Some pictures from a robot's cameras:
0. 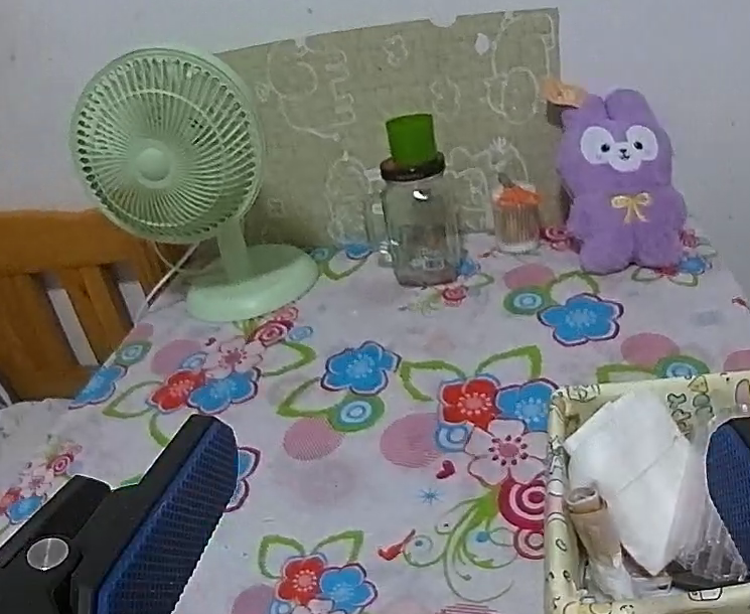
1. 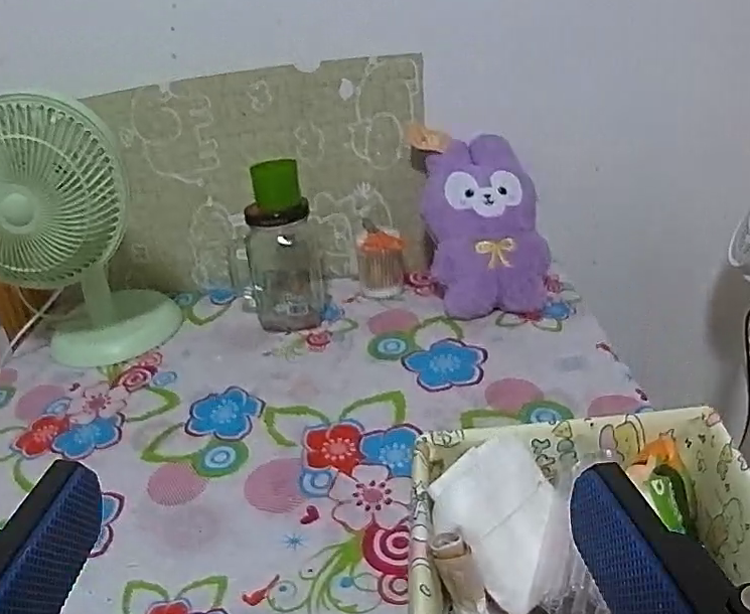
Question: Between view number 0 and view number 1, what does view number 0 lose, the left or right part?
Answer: Right.

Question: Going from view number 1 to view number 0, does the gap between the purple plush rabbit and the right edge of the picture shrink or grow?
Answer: Shrink.

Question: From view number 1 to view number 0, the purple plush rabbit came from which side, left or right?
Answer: Left.

